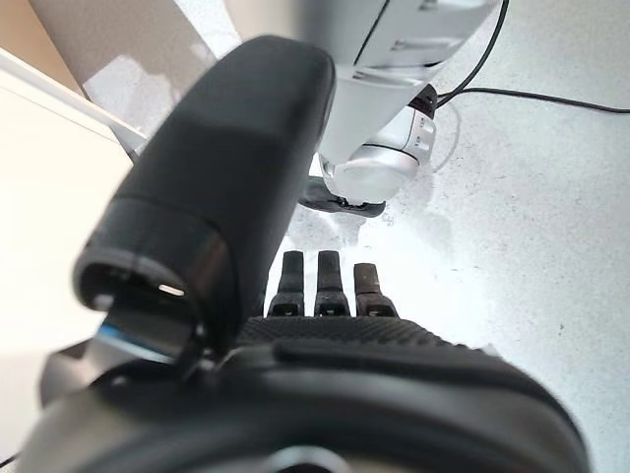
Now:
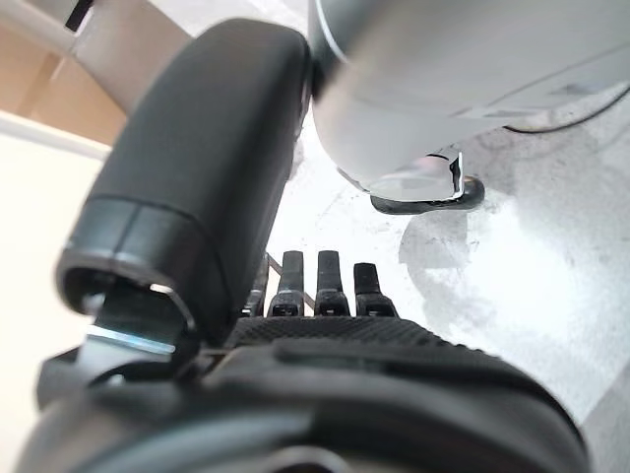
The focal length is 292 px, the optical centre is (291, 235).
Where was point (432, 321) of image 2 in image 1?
hidden
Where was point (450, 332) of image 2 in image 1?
hidden
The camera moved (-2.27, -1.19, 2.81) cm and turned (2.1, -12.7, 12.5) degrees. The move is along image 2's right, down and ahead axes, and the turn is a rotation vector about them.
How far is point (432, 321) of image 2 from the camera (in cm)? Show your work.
Match in image 1: hidden, so can't triangulate
Depth by eye ≈ 51.4 cm
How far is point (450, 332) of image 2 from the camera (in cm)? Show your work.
Match in image 1: hidden, so can't triangulate
Depth by eye ≈ 50.4 cm
